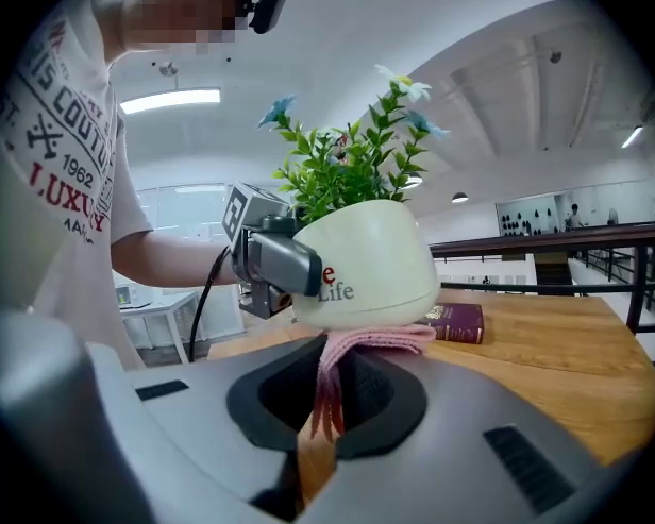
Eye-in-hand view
Question: Can you tell me whether point column 247, row 136 or point column 435, row 308 is closer to the camera?
A) point column 247, row 136
B) point column 435, row 308
Answer: B) point column 435, row 308

Question: the depth at point column 217, row 192?
A) 11.3 feet
B) 32.7 feet
C) 19.2 feet
D) 6.6 feet
Answer: D) 6.6 feet

Question: What's the camera's distance to point column 221, row 156?
A) 6.3 feet
B) 13.9 feet
Answer: A) 6.3 feet

Question: I'd like the distance from the camera to point column 204, row 171.
A) 6.0 feet
B) 8.6 feet
Answer: A) 6.0 feet

Question: Point column 437, row 176 and point column 463, row 353: which of them is farther from the lens?
A) point column 437, row 176
B) point column 463, row 353
Answer: A) point column 437, row 176

Question: How far are point column 217, row 192 and point column 247, row 136 from each other?
A) 5.1 feet
B) 1.5 feet
C) 2.3 feet
D) 3.4 feet
Answer: D) 3.4 feet

